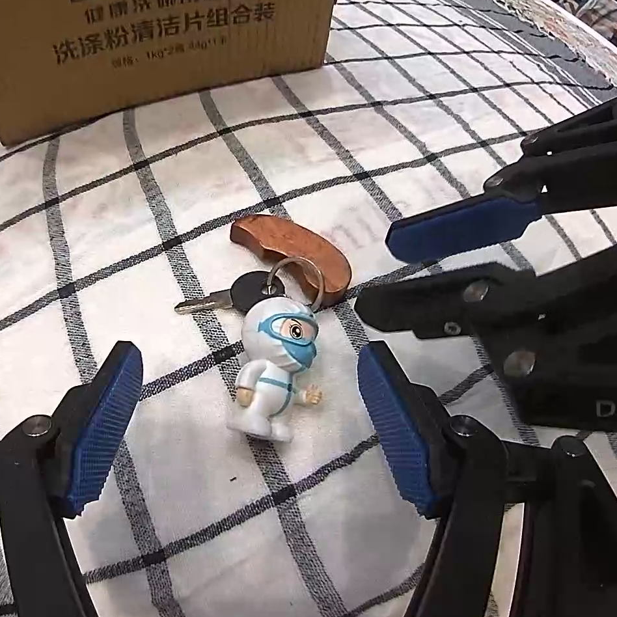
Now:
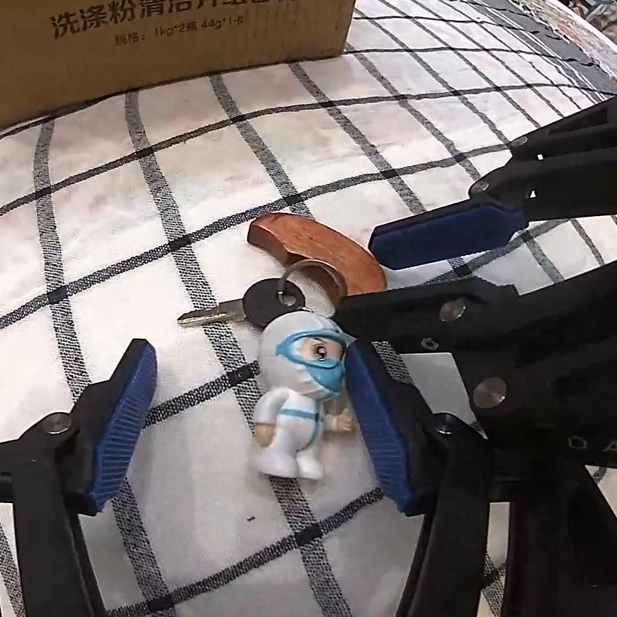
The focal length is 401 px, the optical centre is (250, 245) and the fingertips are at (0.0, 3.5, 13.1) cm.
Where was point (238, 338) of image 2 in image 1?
[223, 322]
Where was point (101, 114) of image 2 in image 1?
[101, 131]
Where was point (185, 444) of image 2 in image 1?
[176, 413]
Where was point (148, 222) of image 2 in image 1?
[144, 226]
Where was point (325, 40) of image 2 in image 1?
[303, 54]
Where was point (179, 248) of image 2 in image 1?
[172, 247]
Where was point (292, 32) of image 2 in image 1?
[272, 49]
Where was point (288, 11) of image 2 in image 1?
[268, 30]
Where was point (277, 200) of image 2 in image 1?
[258, 203]
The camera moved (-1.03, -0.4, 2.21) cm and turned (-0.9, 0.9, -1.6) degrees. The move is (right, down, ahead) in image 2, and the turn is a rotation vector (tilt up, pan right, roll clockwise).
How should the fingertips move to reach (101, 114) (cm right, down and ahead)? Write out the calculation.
In image 1: (101, 131)
Lens distortion: too large to triangulate
Depth by eye: about 20.2 cm
Right of the camera: about -8.2 cm
Down from the camera: about -7.2 cm
From the fingertips = (right, down, depth) - fingertips = (-8.2, -7.2, 20.2) - (0.0, 3.5, 13.1) = (-8.2, -10.7, 7.1) cm
Between the fingers? no
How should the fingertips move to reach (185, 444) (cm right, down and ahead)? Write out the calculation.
In image 1: (176, 413)
Lens distortion: too large to triangulate
Depth by eye: about 11.4 cm
Right of the camera: about -2.0 cm
Down from the camera: about 6.3 cm
From the fingertips = (right, down, depth) - fingertips = (-2.0, 6.3, 11.4) - (0.0, 3.5, 13.1) = (-2.0, 2.8, -1.7) cm
Between the fingers? no
